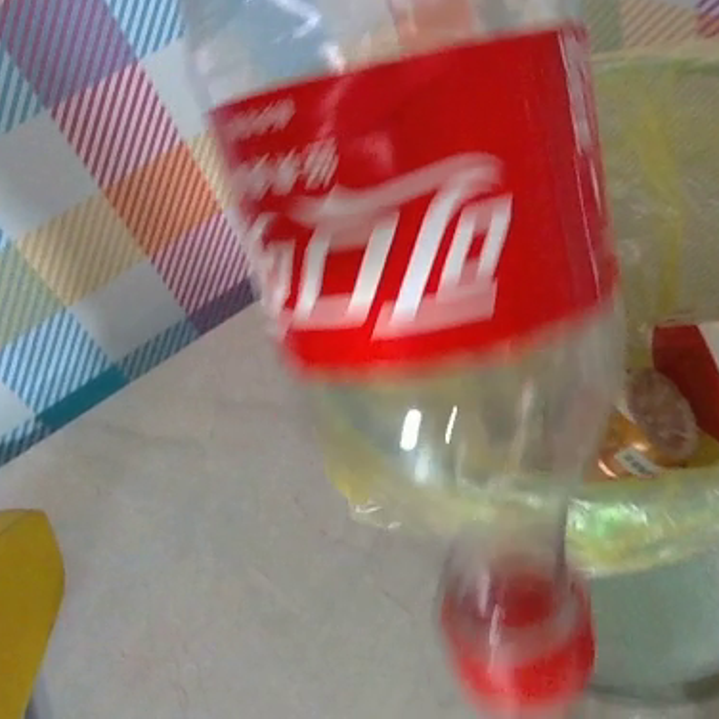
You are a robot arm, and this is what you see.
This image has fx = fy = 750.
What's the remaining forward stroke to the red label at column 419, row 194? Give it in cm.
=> 3.0 cm
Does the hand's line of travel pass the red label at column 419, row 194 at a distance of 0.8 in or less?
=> No
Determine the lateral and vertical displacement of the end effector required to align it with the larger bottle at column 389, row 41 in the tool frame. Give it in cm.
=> 0.6 cm left, 5.4 cm up
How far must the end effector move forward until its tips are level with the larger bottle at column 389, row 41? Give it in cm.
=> 3.9 cm
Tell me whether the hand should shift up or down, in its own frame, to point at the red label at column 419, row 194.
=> Up
